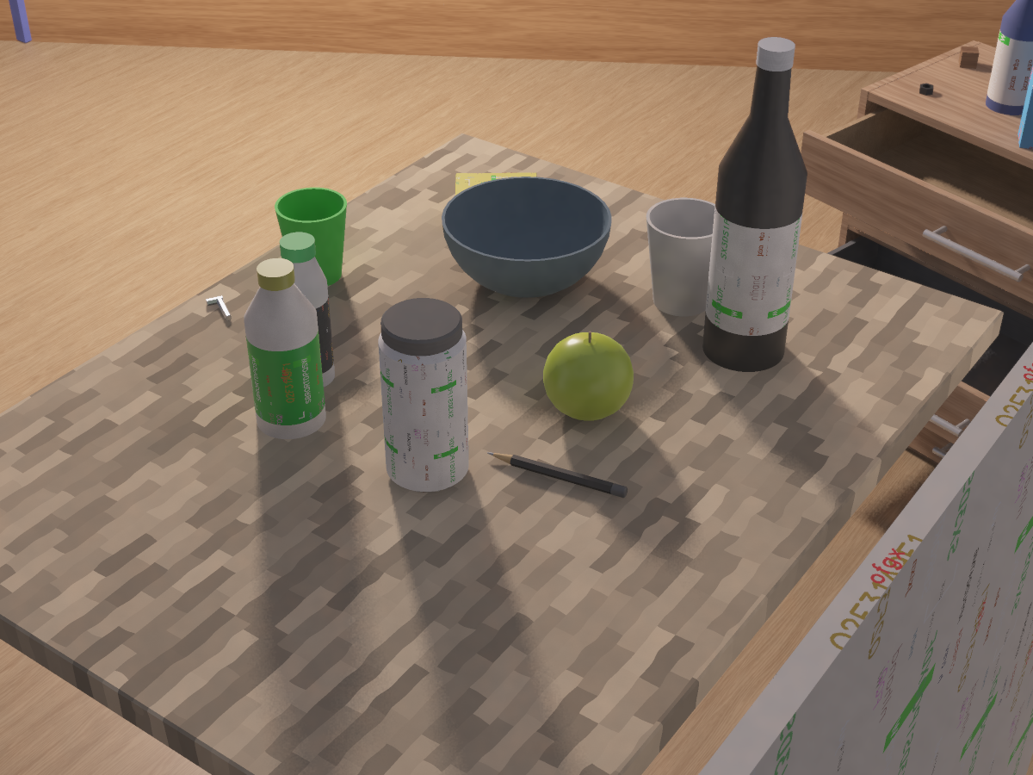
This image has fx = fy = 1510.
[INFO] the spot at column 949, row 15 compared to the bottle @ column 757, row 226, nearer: bottle @ column 757, row 226
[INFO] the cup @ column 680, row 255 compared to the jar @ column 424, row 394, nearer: jar
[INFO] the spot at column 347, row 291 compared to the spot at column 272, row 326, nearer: spot at column 272, row 326
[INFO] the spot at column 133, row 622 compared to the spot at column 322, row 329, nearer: spot at column 133, row 622
